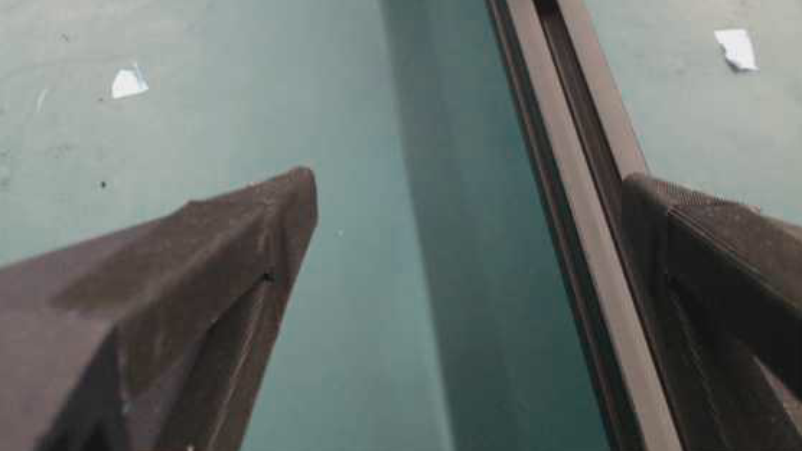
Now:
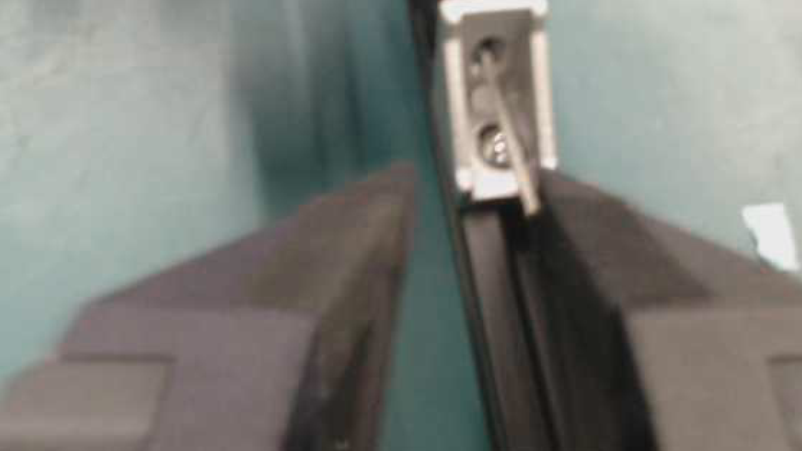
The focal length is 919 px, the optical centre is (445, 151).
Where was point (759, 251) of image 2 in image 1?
[727, 56]
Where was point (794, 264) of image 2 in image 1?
[753, 66]
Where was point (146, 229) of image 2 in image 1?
[260, 37]
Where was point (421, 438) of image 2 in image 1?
[473, 163]
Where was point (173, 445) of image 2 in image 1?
on the gripper
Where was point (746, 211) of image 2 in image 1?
[718, 32]
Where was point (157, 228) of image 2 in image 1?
[268, 36]
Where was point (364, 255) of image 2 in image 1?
on the gripper
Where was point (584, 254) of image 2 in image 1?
on the gripper
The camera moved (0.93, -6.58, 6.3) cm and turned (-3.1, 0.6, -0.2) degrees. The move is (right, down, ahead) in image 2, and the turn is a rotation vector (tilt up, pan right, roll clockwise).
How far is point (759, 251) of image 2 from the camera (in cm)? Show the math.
Same point in image 1: (727, 56)
Lens distortion: small
Without the rotation = (727, 56) rotated by (3.1, -0.6, 0.2) degrees = (719, 7)
Disparity in y = 7 - 251 = -244 px
Pixels from centre = 7 - 151 = -144 px
Depth = (focal length · move down - pixels from centre · move ahead) / disparity = (919 · (-6.58) - (-144) · 6.3) / (-244) = (-6047.02 - (-907.2)) / (-244) = -5139.82 / (-244) = 21.1 cm
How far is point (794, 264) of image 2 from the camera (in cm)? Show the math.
Same point in image 1: (753, 66)
Lens distortion: small
Without the rotation = (753, 66) rotated by (3.1, -0.6, 0.2) degrees = (745, 17)
Disparity in y = 17 - 264 = -247 px
Pixels from centre = 17 - 151 = -134 px
Depth = (focal length · move down - pixels from centre · move ahead) / disparity = (919 · (-6.58) - (-134) · 6.3) / (-247) = (-6047.02 - (-844.2)) / (-247) = -5202.82 / (-247) = 21.1 cm
